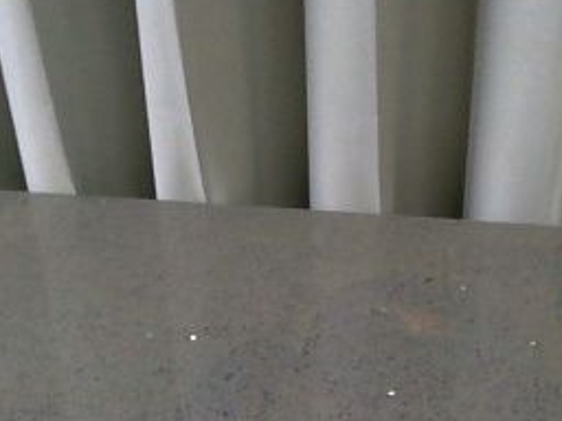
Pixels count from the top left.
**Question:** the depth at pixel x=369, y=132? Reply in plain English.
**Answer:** The range from the camera to pixel x=369, y=132 is 70 centimetres.

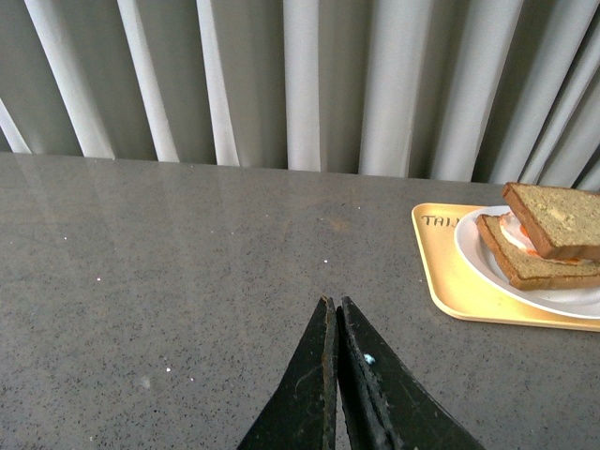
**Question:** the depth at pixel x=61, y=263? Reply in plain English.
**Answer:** The range from the camera to pixel x=61, y=263 is 46 centimetres.

